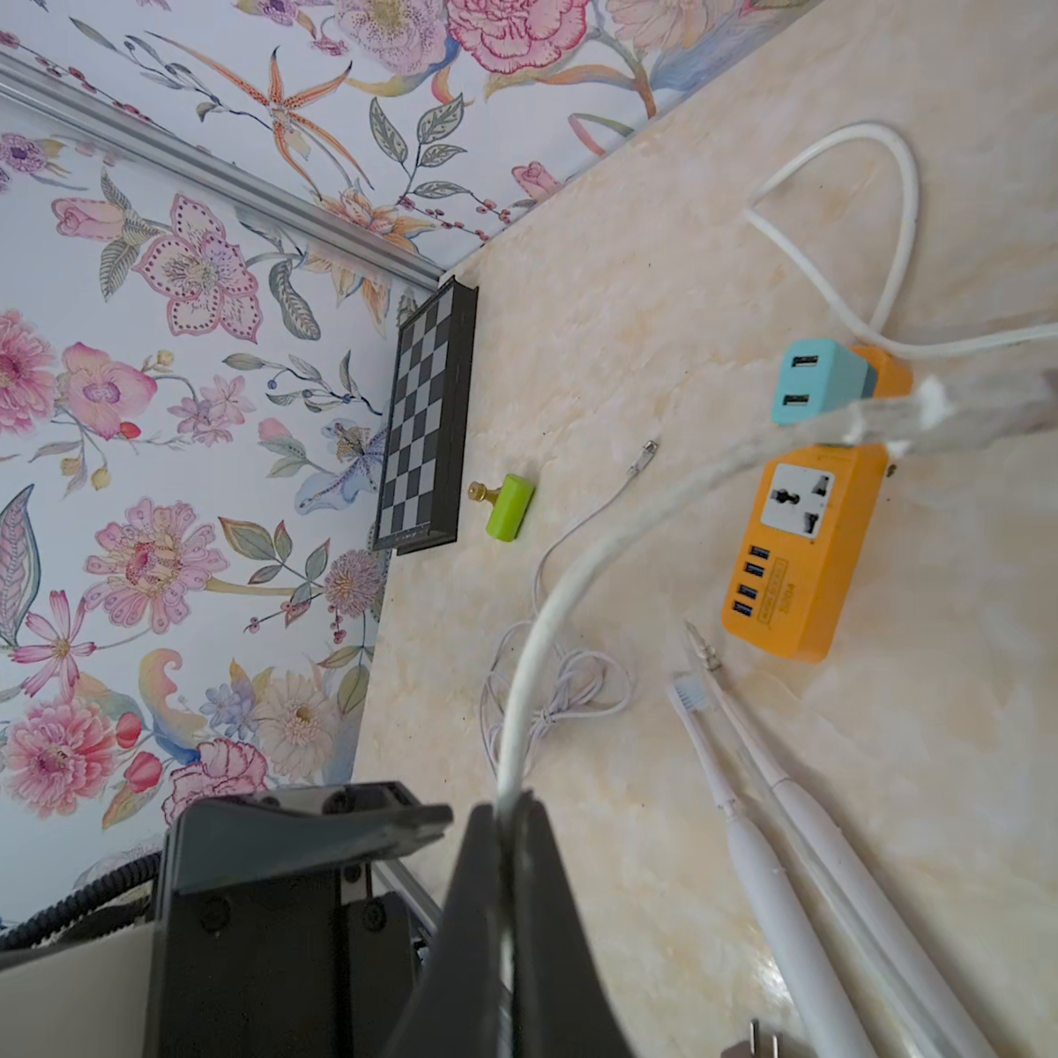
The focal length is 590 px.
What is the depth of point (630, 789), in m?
0.416
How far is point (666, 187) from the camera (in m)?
0.504
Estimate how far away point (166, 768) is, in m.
0.729
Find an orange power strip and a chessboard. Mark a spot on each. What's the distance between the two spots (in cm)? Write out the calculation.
Orange power strip: pixel (805, 558), depth: about 31.1 cm
Chessboard: pixel (423, 421), depth: about 74.1 cm
Difference in the image plane: about 28.9 cm
Depth difference = 74.1 - 31.1 = 43.0 cm
Straight-line distance = sqrt(difference in the image plane^2 + depth difference^2) = sqrt(28.9^2 + 43.0^2) = 51.8 cm
